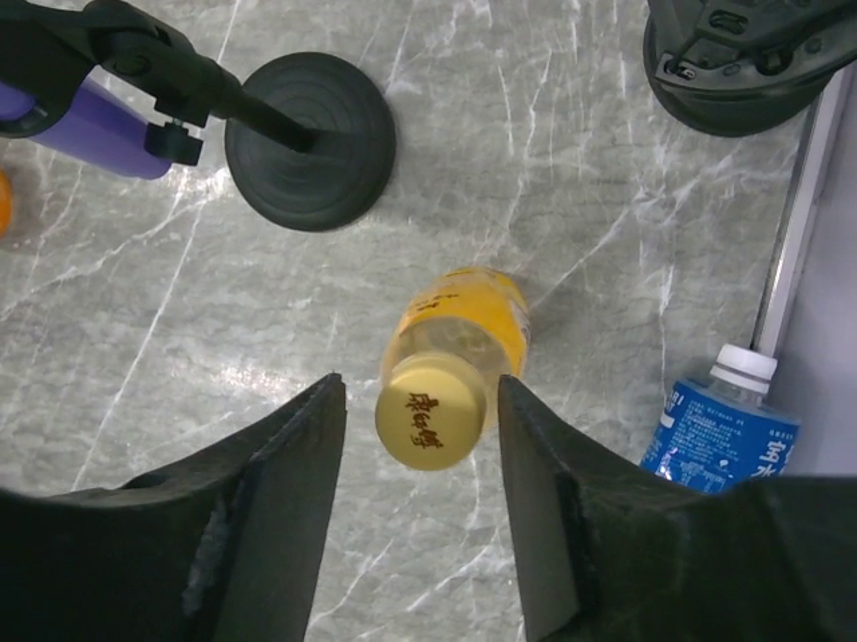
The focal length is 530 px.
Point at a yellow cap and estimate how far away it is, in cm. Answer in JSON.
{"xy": [430, 411], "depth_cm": 14.0}
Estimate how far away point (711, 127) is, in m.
0.315
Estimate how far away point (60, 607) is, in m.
0.043
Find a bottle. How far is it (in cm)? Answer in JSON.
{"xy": [718, 435], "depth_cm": 29.5}
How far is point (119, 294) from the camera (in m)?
0.389
